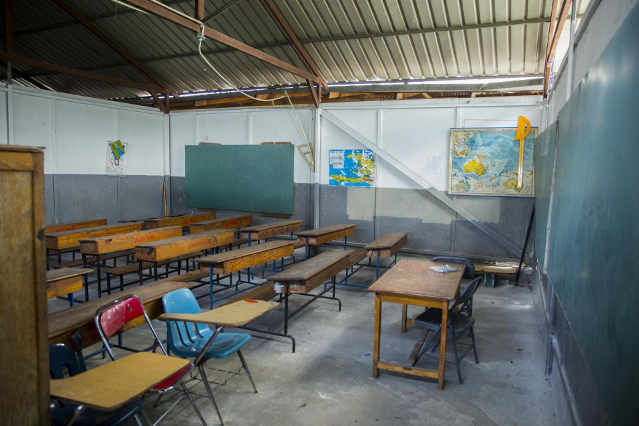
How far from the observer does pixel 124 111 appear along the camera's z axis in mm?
9172

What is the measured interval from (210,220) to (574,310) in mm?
7007

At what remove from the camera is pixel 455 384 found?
3340 millimetres

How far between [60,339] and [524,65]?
7.45 m

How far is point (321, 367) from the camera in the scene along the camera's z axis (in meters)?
3.62

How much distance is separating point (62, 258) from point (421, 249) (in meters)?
6.89

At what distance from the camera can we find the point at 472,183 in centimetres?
714

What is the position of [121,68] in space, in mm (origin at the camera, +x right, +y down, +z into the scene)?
(-4691, -3430, 9742)

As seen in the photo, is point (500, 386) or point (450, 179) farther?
point (450, 179)

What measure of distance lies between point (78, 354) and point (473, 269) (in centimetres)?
367

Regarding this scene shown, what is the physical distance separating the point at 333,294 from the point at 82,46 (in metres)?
8.14

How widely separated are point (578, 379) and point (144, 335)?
381cm

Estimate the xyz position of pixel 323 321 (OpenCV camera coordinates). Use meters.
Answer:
(0.05, 1.26, 4.80)

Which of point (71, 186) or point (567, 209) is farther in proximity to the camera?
point (71, 186)

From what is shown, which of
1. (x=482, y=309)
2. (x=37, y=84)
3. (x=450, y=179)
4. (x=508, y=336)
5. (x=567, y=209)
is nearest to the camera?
(x=567, y=209)

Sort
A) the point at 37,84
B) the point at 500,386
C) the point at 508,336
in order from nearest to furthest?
the point at 500,386 < the point at 508,336 < the point at 37,84

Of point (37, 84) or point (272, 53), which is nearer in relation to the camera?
point (272, 53)

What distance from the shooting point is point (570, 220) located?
207 cm

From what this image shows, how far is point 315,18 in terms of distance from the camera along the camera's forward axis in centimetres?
726

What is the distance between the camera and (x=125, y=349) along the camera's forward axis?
12.1 ft

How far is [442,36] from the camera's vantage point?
6.87m

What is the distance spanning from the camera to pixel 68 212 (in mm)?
8406

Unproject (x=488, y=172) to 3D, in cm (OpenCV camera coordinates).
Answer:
(289, -70, 701)
